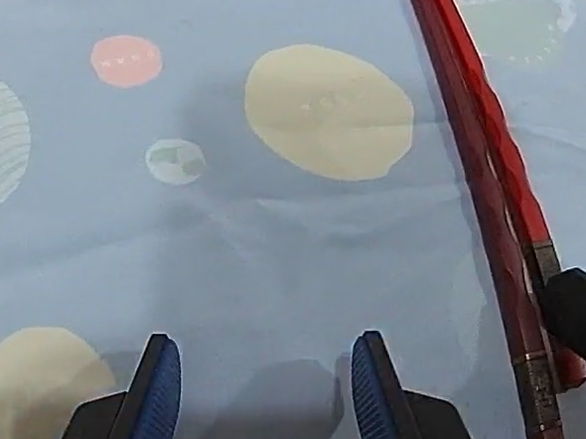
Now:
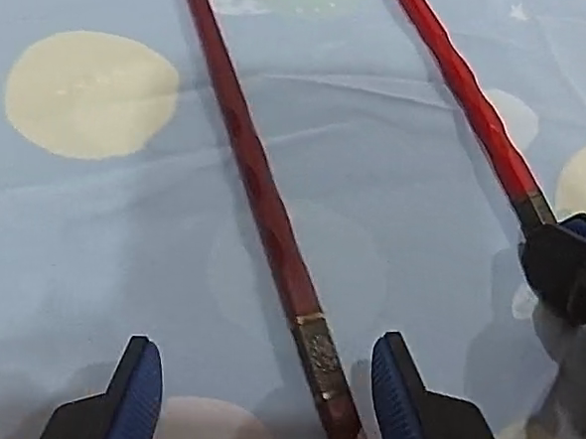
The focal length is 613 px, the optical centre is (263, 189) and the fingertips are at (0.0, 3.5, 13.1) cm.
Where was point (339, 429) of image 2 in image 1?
out of view
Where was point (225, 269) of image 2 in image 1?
[464, 304]
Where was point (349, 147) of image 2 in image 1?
[560, 197]
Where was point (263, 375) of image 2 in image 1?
[483, 404]
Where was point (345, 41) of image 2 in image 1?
[550, 93]
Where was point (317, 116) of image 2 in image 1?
[535, 164]
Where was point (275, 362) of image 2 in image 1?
[497, 394]
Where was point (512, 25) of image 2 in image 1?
out of view
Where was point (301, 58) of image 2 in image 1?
[518, 106]
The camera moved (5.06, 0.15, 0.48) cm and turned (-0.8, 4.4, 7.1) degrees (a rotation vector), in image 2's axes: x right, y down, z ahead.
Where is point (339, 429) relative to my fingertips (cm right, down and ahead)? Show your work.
In image 1: out of view, so can't triangulate
Depth ≈ 12.7 cm
Right of the camera ≈ 1.7 cm
Down from the camera ≈ 5.3 cm
Offset = (right, down, depth) − fingertips = (1.7, 5.3, 12.7) − (0.0, 3.5, 13.1) = (1.7, 1.8, -0.4) cm
Would the fingertips close on that exact spot? maybe
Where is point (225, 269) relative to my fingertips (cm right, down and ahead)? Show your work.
In image 1: (464, 304)
Lens distortion: small
Without the rotation = (464, 304) rotated by (0.8, -4.4, -7.1) degrees = (424, 271)
Disparity in x = 424 − 225 = 199 px
Pixels from centre = 424 − 263 = 161 px
Depth = (focal length × move right − pixels from centre × move ahead) / disparity = (613 × 5.06 − 161 × 0.48) / 199 = (3101.78 − 77.28) / 199 = 3024.5 / 199 = 15.2 cm
Right of the camera = (x − centre x) × depth / focal length = (225 − 263) × 15.2 / 613 = -0.9 cm
Down from the camera = (y − centre y) × depth / focal length = (269 − 189) × 15.2 / 613 = 2.0 cm
Offset = (right, down, depth) − fingertips = (-0.9, 2.0, 15.2) − (0.0, 3.5, 13.1) = (-0.9, -1.5, 2.1) cm
Would the fingertips close on that exact spot? no
